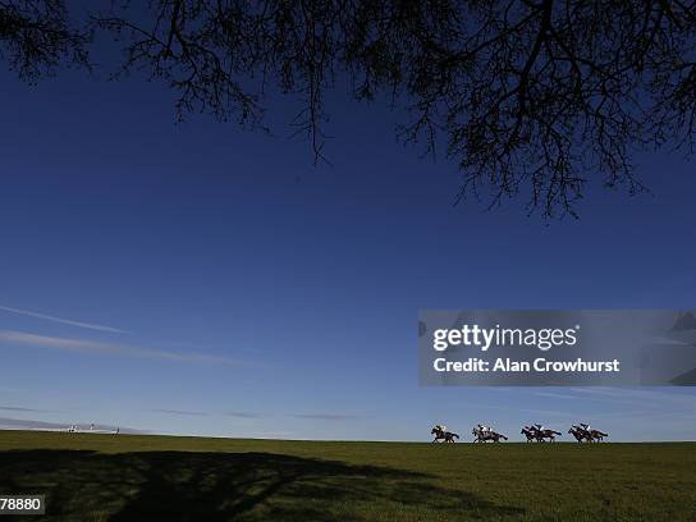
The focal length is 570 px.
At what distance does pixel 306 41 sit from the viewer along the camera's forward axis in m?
6.44

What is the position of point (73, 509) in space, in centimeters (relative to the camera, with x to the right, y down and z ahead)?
(-526, 477, 1085)

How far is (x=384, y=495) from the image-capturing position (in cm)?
1334

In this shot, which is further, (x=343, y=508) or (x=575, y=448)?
(x=575, y=448)

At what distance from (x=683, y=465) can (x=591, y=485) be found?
9.22 m

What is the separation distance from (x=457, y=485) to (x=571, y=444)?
2848cm

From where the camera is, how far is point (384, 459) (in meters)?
23.6

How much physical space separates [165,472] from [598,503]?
10800 millimetres

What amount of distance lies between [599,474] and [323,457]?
10.6m

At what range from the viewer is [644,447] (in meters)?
36.2

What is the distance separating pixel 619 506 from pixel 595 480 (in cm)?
482

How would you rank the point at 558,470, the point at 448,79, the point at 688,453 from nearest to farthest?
the point at 448,79 → the point at 558,470 → the point at 688,453

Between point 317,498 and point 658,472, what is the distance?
1342cm

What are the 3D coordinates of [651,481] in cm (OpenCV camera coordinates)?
(910, 660, 1695)

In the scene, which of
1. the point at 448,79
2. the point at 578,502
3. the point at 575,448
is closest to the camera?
the point at 448,79

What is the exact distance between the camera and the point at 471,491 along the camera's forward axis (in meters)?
14.3

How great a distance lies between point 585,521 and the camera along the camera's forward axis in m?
11.0

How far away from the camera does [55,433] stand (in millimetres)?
49472

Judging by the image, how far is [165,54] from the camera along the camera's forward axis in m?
6.36

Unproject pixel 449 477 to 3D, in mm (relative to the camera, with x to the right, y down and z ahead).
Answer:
(3060, 6520, 17032)

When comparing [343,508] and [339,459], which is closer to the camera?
[343,508]

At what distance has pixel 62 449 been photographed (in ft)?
73.6
